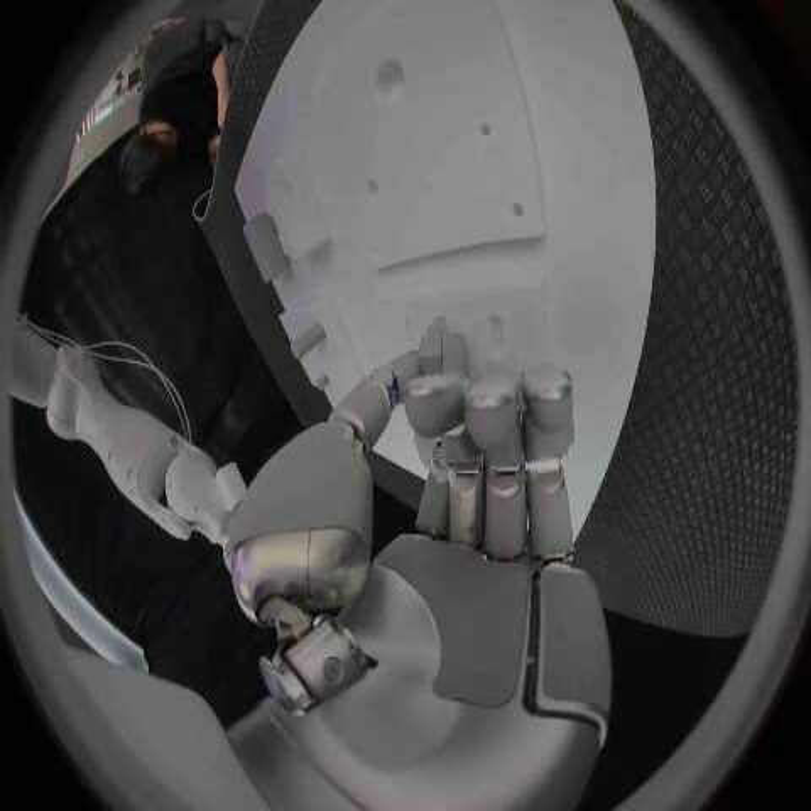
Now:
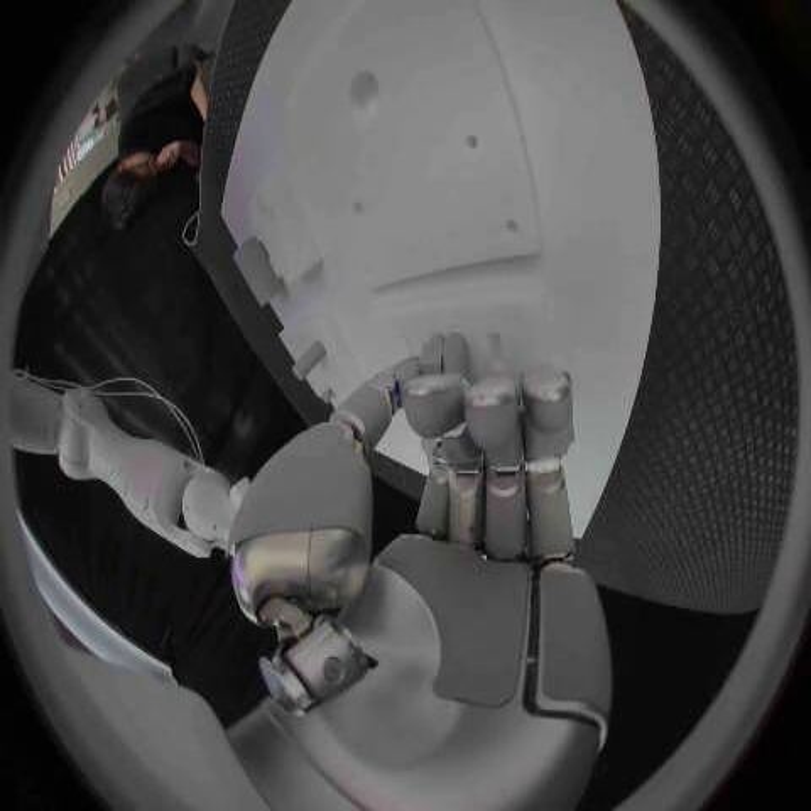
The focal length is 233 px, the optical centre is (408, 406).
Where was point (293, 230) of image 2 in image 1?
[305, 206]
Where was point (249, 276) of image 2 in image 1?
[256, 250]
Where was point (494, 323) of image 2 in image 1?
[496, 306]
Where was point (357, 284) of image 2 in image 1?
[363, 264]
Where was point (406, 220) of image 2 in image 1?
[417, 200]
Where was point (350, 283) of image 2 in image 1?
[357, 262]
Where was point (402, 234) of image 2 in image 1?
[413, 213]
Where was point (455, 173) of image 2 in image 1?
[467, 158]
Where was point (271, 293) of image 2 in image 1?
[275, 271]
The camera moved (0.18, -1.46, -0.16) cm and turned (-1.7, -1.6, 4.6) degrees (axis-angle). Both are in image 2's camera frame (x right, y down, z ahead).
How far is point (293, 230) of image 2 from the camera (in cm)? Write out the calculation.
Match in image 1: (305, 206)
Lens distortion: too large to triangulate
Depth by eye ≈ 14.4 cm
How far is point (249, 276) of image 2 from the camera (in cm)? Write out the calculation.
Match in image 1: (256, 250)
Lens distortion: too large to triangulate
Depth by eye ≈ 18.9 cm
